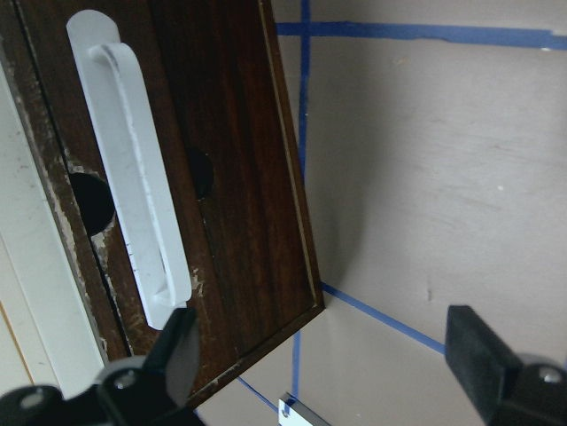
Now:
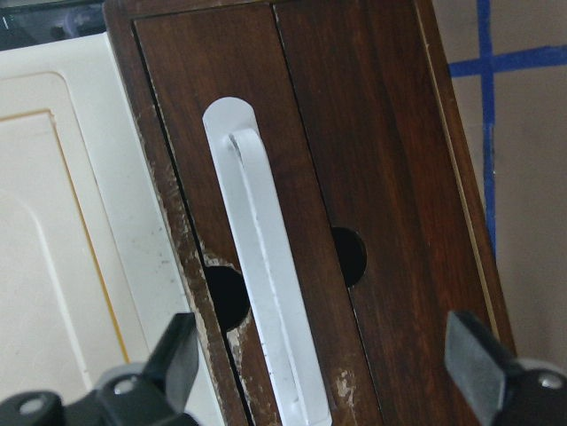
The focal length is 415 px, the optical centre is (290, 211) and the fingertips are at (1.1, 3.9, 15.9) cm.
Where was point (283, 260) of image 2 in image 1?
[156, 164]
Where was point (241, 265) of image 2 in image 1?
[106, 173]
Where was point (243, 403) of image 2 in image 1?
[109, 298]
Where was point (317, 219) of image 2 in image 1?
[174, 138]
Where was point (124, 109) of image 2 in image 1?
out of view
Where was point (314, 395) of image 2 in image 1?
[182, 278]
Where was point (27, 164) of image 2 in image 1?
out of view
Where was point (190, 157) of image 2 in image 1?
[52, 63]
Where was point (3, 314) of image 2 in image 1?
out of view
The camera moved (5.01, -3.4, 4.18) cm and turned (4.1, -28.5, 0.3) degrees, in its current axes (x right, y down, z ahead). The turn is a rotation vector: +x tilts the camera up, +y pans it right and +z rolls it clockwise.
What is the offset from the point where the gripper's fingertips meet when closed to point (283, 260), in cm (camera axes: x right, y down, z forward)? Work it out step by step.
Same point in image 1: (156, 164)
Lens distortion: small
Without the rotation = (156, 164) rotated by (-4.1, 28.5, -0.3) degrees = (368, 196)
Parallax in x = 368 − 283 = 85 px
Pixels from centre = 368 − 290 = 78 px
Depth = (focal length × move right − pixels from centre × move ahead) ÷ parallax = (415 × 5.01 − 78 × 4.18) ÷ 85 = (2079.15 − 326.04) ÷ 85 = 1753.11 ÷ 85 = 20.6 cm
Right of the camera = (x − centre x) × depth ÷ focal length = (283 − 290) × 20.6 ÷ 415 = -0.3 cm
Down from the camera = (y − centre y) × depth ÷ focal length = (260 − 211) × 20.6 ÷ 415 = 2.4 cm
From the fingertips = (right, down, depth) − fingertips = (-0.3, 2.4, 20.6) − (1.1, 3.9, 15.9) = (-1.4, -1.5, 4.7) cm
If I closed now, would that point be between the fingertips? no
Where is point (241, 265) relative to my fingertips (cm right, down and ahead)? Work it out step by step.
Same point in image 1: (106, 173)
Lens distortion: small
Without the rotation = (106, 173) rotated by (-4.1, 28.5, -0.3) degrees = (324, 206)
Parallax in x = 324 − 241 = 83 px
Pixels from centre = 324 − 290 = 34 px
Depth = (focal length × move right − pixels from centre × move ahead) ÷ parallax = (415 × 5.01 − 34 × 4.18) ÷ 83 = (2079.15 − 142.12) ÷ 83 = 1937.03 ÷ 83 = 23.3 cm
Right of the camera = (x − centre x) × depth ÷ focal length = (241 − 290) × 23.3 ÷ 415 = -2.8 cm
Down from the camera = (y − centre y) × depth ÷ focal length = (265 − 211) × 23.3 ÷ 415 = 3.0 cm
From the fingertips = (right, down, depth) − fingertips = (-2.8, 3.0, 23.3) − (1.1, 3.9, 15.9) = (-3.9, -0.9, 7.4) cm
If I closed now, would that point be between the fingertips? no
